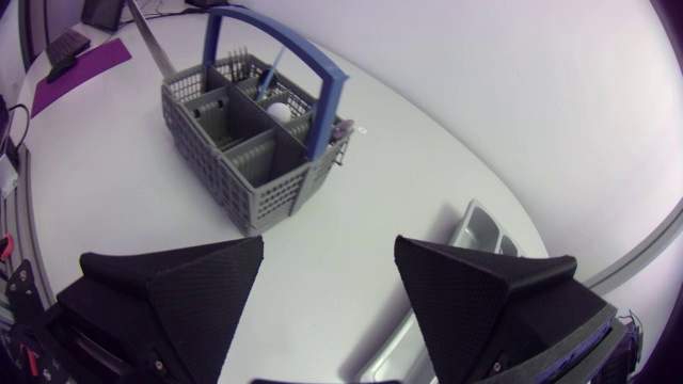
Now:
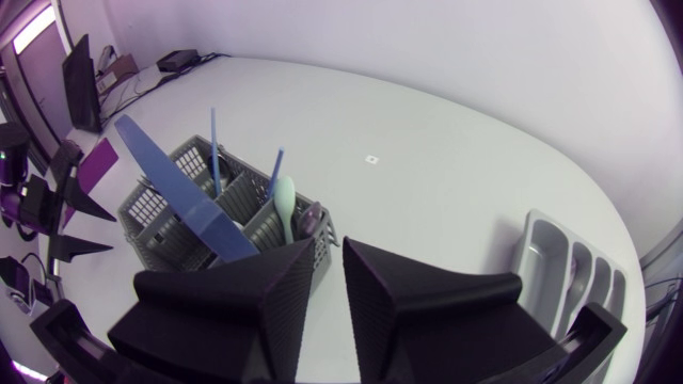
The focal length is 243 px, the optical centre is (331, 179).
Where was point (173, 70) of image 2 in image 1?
[199, 6]
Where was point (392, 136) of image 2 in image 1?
[379, 121]
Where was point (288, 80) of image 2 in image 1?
hidden
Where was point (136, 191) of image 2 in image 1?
[184, 72]
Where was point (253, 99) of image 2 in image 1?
[273, 55]
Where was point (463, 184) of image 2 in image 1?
[424, 171]
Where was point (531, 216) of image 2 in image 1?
[473, 203]
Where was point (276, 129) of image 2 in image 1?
hidden
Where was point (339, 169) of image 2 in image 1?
hidden
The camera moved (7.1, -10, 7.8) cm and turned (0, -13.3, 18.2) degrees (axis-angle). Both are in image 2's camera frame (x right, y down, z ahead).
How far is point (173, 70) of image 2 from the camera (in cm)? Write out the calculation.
In image 1: (199, 6)
Lens distortion: too large to triangulate
Depth by eye ≈ 78.5 cm
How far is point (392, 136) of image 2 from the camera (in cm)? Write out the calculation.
In image 1: (379, 121)
Lens distortion: small
Without the rotation = (379, 121) rotated by (0, 13.3, -18.2) degrees = (418, 95)
Shift in y = 95 - 136 = -41 px
Pixels from centre = 95 - 179 = -84 px
Depth = (focal length * move down - pixels from centre * move ahead) / shift = (243 * (-10) - (-84) * 7.8) / (-41) = (-2430 - (-655.2)) / (-41) = -1774.8 / (-41) = 43.3 cm
